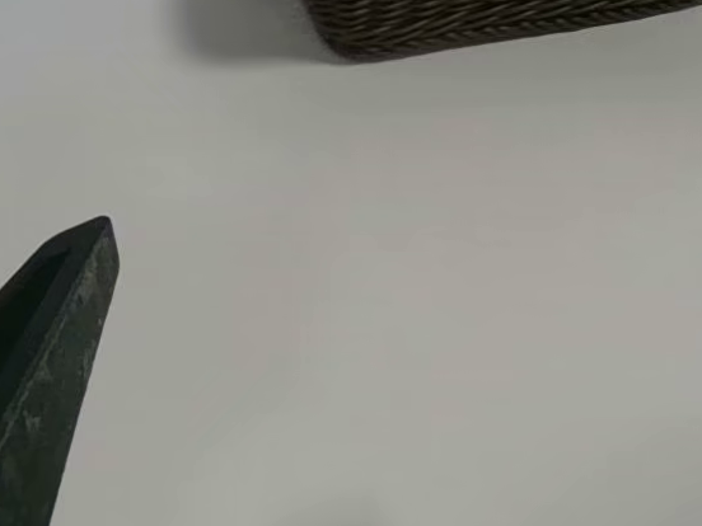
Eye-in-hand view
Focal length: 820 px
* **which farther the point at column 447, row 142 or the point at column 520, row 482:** point at column 447, row 142
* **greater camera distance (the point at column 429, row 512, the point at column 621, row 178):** point at column 621, row 178
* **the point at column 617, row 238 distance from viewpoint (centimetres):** 33.3
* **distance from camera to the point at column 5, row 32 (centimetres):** 51.3
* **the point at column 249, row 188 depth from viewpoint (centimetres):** 37.7
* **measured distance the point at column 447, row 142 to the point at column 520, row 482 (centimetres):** 18.1
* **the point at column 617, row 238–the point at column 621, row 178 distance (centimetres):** 4.0
